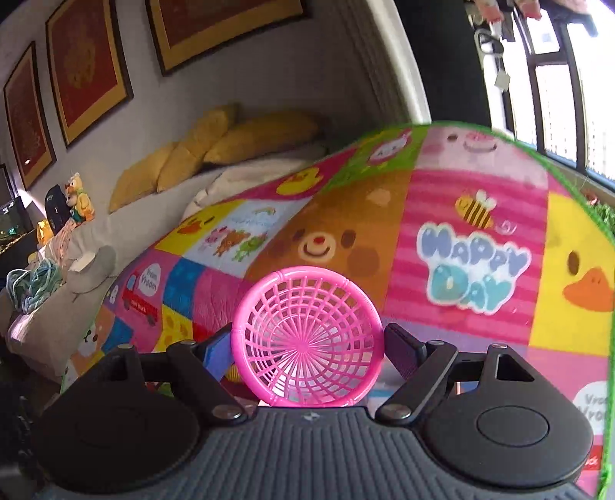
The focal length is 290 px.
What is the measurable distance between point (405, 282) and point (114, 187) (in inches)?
57.05

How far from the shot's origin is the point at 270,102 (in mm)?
992

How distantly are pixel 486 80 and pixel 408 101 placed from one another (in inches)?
15.07

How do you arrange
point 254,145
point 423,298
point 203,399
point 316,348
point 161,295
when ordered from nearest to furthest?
point 203,399 → point 316,348 → point 423,298 → point 161,295 → point 254,145

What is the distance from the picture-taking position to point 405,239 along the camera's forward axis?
32.2 cm

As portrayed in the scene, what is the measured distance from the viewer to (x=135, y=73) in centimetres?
98.0

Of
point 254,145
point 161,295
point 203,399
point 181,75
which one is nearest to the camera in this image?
point 203,399

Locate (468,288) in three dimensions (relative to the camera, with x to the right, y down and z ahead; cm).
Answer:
(18.3, 3.3, 29.7)

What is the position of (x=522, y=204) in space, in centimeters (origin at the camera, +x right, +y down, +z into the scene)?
(26.2, -6.9, 28.1)

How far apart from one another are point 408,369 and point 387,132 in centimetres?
54.8

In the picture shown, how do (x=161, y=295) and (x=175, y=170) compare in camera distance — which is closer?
(x=161, y=295)

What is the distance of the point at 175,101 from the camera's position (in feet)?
3.404

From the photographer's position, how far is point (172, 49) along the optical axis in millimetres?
893

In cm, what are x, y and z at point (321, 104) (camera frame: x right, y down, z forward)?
(3.6, -57.7, 95.7)

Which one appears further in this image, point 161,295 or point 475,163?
point 161,295

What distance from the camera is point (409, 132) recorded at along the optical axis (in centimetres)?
45.4

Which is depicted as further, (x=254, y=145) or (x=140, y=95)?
(x=140, y=95)

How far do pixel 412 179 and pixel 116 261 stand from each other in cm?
141.6

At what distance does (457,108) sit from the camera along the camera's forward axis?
2.146 ft

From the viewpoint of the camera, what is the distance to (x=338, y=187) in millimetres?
441

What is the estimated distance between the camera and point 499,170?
297 millimetres

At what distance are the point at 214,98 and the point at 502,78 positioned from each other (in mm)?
1234

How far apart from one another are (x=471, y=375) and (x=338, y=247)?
0.277m
